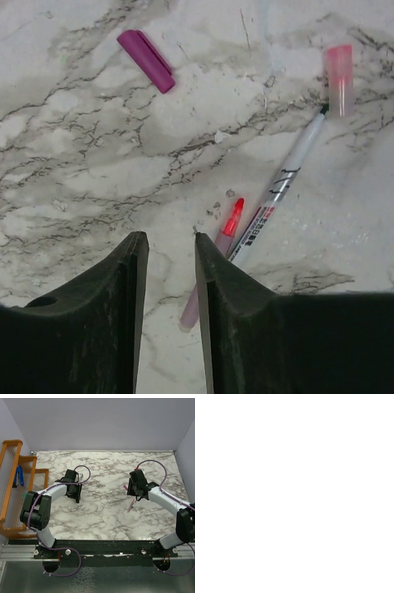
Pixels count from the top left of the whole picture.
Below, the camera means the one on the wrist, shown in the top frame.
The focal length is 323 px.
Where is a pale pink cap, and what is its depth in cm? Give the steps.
Location: (340, 67)
Opposite edges: (338, 45), (339, 115)
Size in pixels = sqrt((339 - 338)^2 + (115 - 45)^2) = 70 px
Actual size: about 4.0 cm
Depth = focal length * actual size / size in pixels = 323 * 4.0 / 70 = 18.5 cm
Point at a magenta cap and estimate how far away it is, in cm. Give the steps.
Location: (145, 62)
Opposite edges: (125, 31), (172, 87)
Size in pixels = sqrt((172 - 125)^2 + (87 - 31)^2) = 73 px
Actual size: about 4.2 cm
Depth = focal length * actual size / size in pixels = 323 * 4.2 / 73 = 18.6 cm
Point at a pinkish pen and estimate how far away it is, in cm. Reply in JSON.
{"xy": [224, 240], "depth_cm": 21.4}
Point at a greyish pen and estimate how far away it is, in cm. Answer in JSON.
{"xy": [278, 193], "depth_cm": 20.2}
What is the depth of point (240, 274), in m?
0.094
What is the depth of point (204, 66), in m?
0.196
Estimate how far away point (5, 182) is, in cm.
23.2
